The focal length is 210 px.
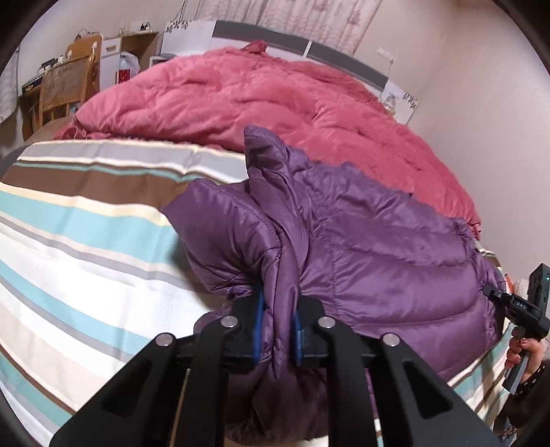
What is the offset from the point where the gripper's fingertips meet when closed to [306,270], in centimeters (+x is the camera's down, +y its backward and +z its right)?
(-0.9, -0.5, 2.1)

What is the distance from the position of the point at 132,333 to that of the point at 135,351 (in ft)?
0.048

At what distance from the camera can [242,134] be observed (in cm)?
38.8

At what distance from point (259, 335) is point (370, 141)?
644 millimetres

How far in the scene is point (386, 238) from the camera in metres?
0.178

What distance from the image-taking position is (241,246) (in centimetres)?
11.2

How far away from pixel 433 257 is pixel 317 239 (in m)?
0.136

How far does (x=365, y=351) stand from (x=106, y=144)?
0.384m

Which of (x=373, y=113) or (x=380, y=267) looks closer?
(x=380, y=267)

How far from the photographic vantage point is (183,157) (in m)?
0.251

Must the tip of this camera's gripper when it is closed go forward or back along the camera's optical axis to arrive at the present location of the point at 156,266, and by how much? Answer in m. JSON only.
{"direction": "forward", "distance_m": 0.026}

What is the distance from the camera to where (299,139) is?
0.427 metres

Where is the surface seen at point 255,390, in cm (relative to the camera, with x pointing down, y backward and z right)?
(7.6, -8.0, -0.9)

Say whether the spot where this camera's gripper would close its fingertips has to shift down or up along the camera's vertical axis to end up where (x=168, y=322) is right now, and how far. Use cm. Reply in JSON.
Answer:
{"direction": "down", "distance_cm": 3.4}

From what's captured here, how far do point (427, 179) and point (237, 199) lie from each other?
0.865m

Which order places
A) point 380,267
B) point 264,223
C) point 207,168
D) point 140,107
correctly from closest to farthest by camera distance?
1. point 264,223
2. point 380,267
3. point 207,168
4. point 140,107

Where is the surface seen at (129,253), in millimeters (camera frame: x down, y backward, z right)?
(20, -154, -127)

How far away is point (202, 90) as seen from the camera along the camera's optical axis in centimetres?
50.2

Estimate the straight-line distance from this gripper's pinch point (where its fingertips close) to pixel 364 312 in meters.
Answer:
0.067

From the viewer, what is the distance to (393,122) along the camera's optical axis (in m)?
0.930

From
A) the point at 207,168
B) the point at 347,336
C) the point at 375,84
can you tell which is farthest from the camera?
the point at 375,84

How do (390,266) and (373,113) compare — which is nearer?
(390,266)

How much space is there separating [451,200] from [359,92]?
4.199 ft

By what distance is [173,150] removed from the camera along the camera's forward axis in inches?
10.08

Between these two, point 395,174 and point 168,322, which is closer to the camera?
point 168,322

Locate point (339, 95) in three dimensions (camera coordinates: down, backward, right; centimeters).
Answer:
(-72.4, -93.2, 34.9)

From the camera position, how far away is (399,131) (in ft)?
2.818
